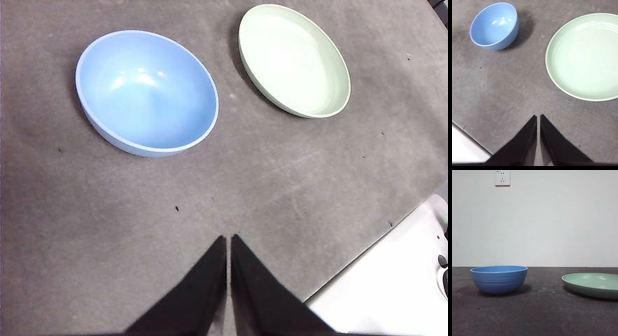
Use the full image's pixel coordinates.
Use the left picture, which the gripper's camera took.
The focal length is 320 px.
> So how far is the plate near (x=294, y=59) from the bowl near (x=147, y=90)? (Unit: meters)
roughly 0.26 m
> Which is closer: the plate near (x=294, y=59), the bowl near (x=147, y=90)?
Pretty sure it's the bowl.
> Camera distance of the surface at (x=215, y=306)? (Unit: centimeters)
Somewhere near 9 cm.
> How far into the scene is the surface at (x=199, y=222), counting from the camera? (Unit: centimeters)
Estimated at 34 cm.
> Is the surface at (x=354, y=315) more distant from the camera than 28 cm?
Yes.
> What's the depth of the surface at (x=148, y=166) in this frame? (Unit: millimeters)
Roughly 334 mm from the viewpoint.
